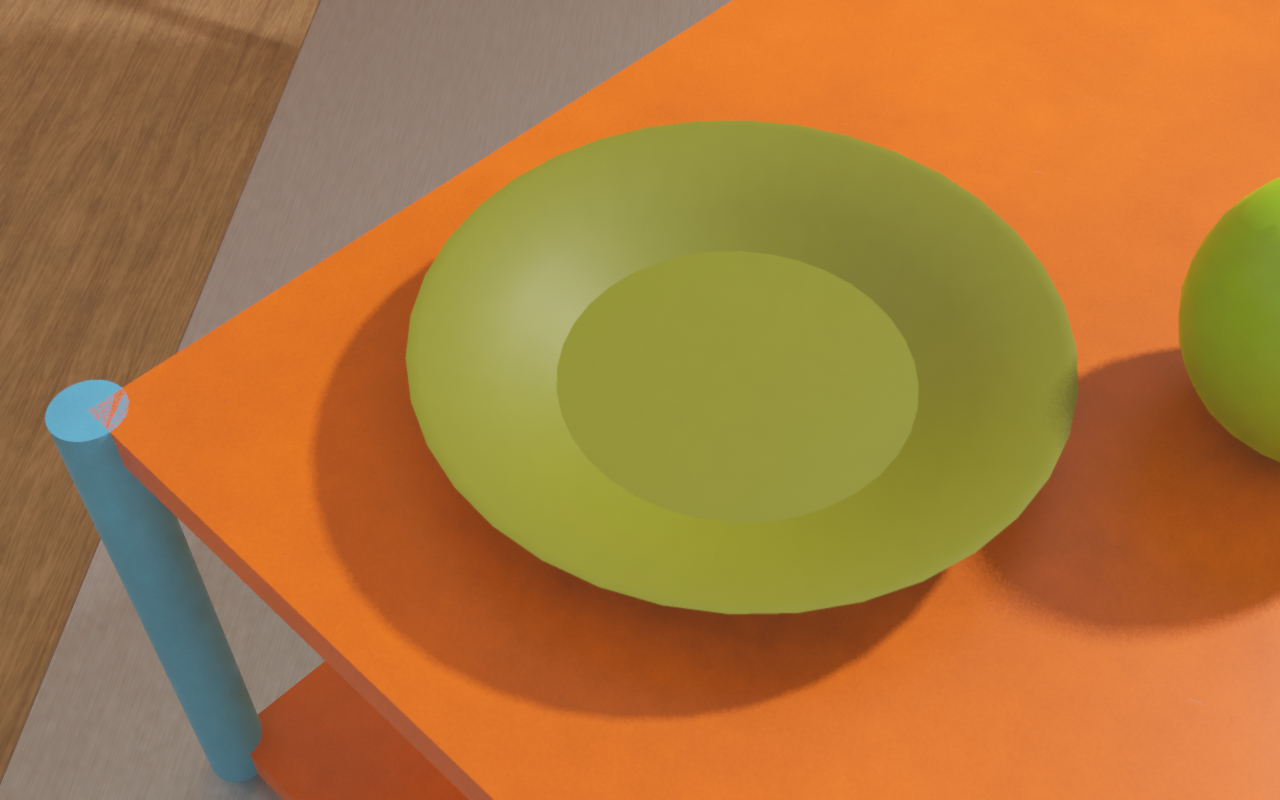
Input: Given the spot at pixel (211,125) and the plate at (742,367), return the one closer to the camera.
Output: plate at (742,367)
Input: Given the spot at pixel (859,732) and the spot at pixel (86,543), return the one closer to the camera.
Output: spot at pixel (859,732)
Input: Given the spot at pixel (178,364) and the spot at pixel (1150,63), return the one closer to the camera.
Output: spot at pixel (178,364)
Input: what depth is the spot at pixel (216,734) at
Report lengths in cm. Just the number.
Output: 46.5
Input: what is distance between the spot at pixel (211,125) and the plate at (742,367)
Report lengths in cm. Just the number.
Output: 179.3
Input: Distance of the spot at pixel (170,616) from the lens (cm)? Just the number.
Output: 41.4
